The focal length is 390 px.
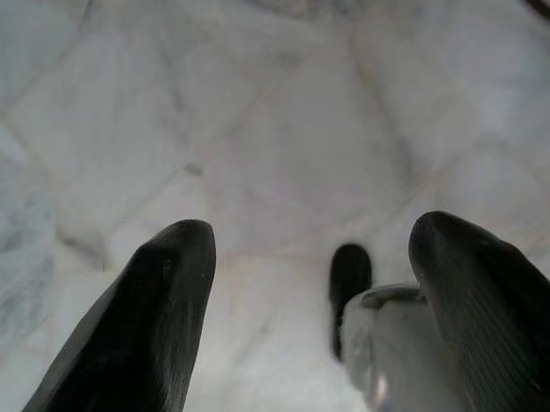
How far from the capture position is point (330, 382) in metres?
0.627

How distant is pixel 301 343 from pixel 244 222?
225mm

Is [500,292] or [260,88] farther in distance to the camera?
[260,88]

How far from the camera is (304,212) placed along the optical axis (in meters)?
0.652

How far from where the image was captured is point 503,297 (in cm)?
6.2

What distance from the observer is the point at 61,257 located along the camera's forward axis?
0.690m

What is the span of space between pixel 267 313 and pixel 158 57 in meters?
0.513

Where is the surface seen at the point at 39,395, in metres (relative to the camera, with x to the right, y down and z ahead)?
(-0.034, 0.028, 0.056)

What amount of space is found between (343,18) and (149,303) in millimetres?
730

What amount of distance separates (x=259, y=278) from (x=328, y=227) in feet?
0.479

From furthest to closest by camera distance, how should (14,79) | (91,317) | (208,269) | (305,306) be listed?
(14,79) → (305,306) → (208,269) → (91,317)

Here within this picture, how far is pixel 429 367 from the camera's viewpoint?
0.194 metres

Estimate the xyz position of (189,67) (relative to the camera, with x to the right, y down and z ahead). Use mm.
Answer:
(-158, -254, 700)

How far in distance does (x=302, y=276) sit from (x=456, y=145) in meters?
0.349

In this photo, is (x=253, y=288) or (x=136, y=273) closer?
(x=136, y=273)

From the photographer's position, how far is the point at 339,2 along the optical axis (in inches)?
27.01

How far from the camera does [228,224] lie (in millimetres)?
663

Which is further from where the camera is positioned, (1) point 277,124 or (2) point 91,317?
(1) point 277,124

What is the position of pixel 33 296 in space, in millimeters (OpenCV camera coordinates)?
(-433, 163, 690)

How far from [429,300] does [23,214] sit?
2.602 ft

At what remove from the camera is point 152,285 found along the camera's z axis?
6.6 cm

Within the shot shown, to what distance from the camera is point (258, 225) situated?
65.8 centimetres

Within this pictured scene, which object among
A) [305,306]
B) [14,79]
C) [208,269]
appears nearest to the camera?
[208,269]
